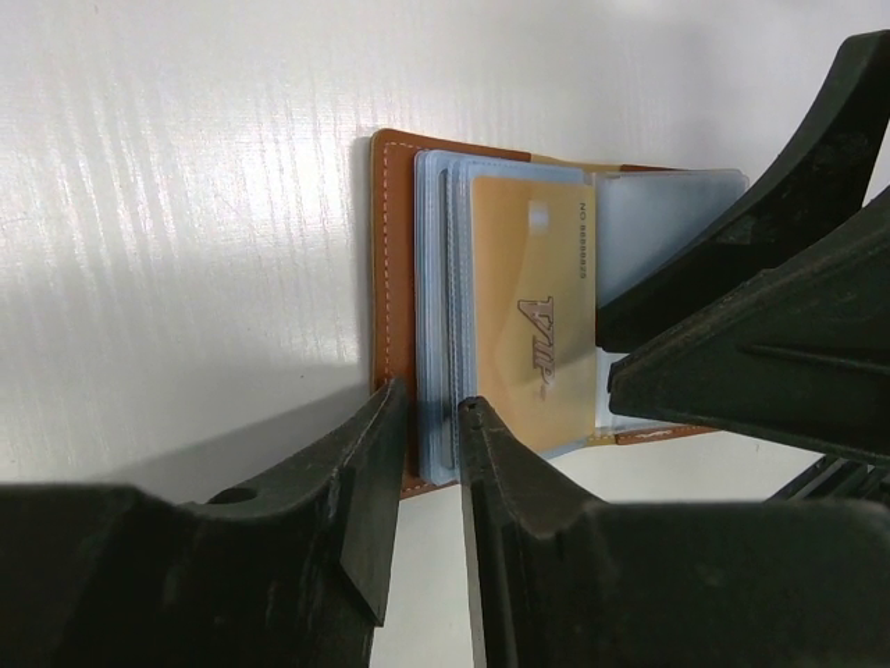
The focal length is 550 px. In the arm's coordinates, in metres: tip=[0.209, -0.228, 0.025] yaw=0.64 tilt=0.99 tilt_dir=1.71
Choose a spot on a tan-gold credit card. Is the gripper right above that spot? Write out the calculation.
Tan-gold credit card: at (533, 226)
Where the gripper would land: (415, 406)
Offset right in the image ~ 0.038 m
Offset up in the image ~ 0.053 m
Image right, in the arm's axes = (cos(yaw), sin(yaw)) = (cos(0.64), sin(0.64)) = (0.802, 0.597)
Image up, in the arm's axes = (-sin(yaw), cos(yaw)) = (-0.597, 0.802)
Move = offset right * image right + offset up * image up = 0.038 * (0.802, 0.597) + 0.053 * (-0.597, 0.802) = (-0.001, 0.065) m
Target = tip + move = (0.209, -0.228) + (-0.001, 0.065) = (0.208, -0.163) m
Distance to move = sqrt((-0.001)**2 + 0.065**2) = 0.065 m
Lined up (within 0.02 m)? 0.065 >= 0.02, so no
